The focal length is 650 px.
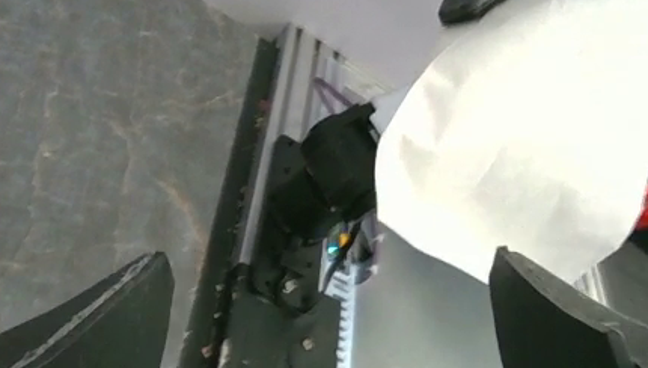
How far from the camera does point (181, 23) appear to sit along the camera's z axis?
718 mm

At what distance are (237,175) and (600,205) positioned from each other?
499 millimetres

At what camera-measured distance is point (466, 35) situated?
189 mm

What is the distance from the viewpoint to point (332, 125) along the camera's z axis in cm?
55.2

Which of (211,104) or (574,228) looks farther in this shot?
(211,104)

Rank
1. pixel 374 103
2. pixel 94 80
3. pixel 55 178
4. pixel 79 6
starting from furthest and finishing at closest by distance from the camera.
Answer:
1. pixel 79 6
2. pixel 94 80
3. pixel 374 103
4. pixel 55 178

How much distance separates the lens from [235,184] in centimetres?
63.9

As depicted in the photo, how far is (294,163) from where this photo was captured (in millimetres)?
682

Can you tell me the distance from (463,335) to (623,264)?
2563 millimetres

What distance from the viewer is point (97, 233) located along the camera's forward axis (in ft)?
1.70

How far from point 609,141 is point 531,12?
0.137 ft

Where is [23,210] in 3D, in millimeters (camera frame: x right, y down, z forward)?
(-225, 20, 491)

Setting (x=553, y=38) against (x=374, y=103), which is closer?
(x=553, y=38)

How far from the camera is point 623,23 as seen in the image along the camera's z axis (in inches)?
6.84

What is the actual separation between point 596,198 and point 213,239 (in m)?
0.45

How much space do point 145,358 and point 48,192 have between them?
42.6 cm

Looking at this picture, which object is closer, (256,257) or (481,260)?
(481,260)

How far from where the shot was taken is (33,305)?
1.501 feet

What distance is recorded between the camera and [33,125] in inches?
21.04

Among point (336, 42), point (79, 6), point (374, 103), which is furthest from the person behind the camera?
point (336, 42)

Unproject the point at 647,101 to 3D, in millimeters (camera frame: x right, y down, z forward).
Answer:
(86, -22, 171)

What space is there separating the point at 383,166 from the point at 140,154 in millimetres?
440

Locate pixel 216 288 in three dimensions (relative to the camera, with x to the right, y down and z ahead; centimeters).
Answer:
(-9.2, 9.0, 56.1)
